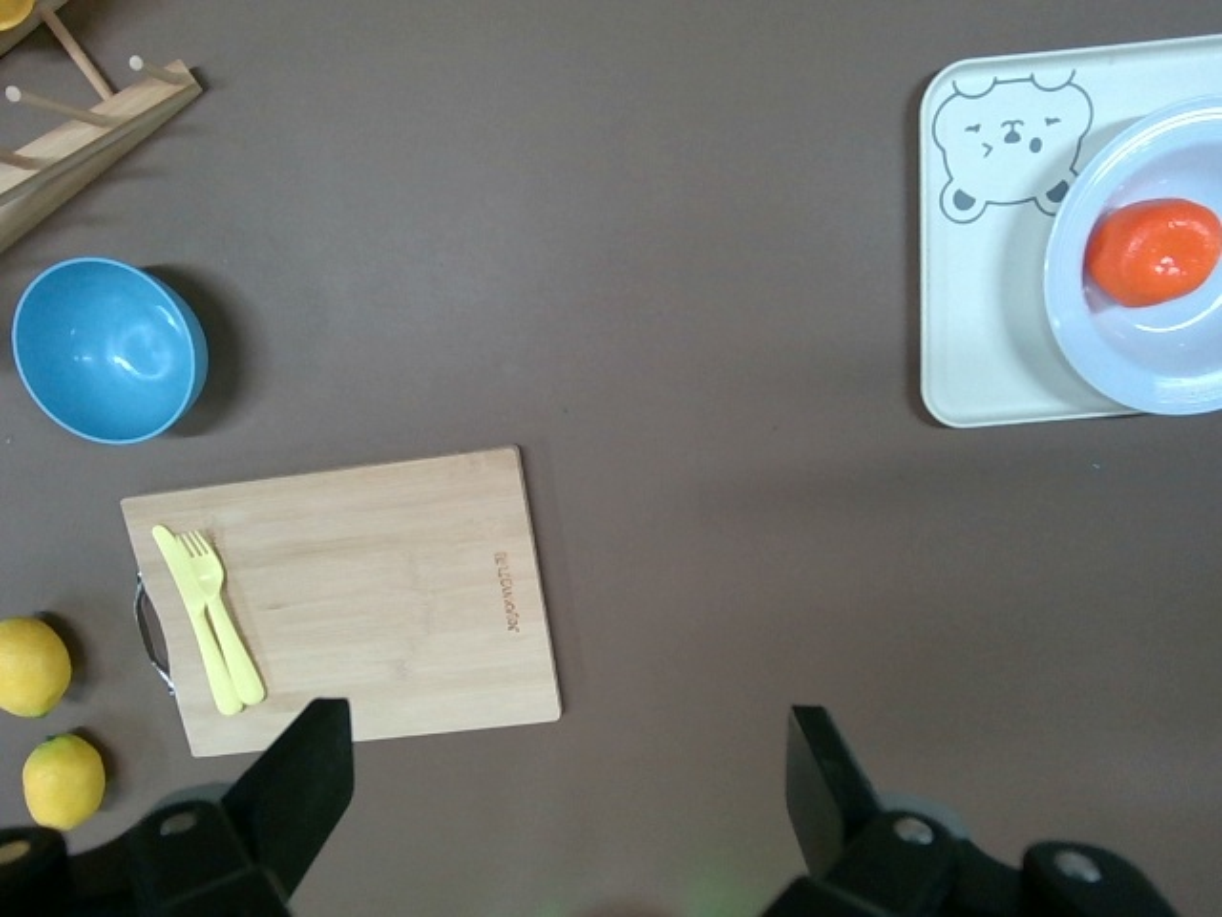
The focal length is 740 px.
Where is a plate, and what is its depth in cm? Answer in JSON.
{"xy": [1152, 358], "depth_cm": 57.3}
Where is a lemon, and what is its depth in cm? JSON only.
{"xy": [35, 667], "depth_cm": 60.1}
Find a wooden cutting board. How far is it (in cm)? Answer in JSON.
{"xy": [384, 591], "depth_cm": 61.0}
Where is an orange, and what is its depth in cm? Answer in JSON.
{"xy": [1152, 249], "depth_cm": 50.4}
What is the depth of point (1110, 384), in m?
0.571
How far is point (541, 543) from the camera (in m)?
0.614
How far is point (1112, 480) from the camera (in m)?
0.594
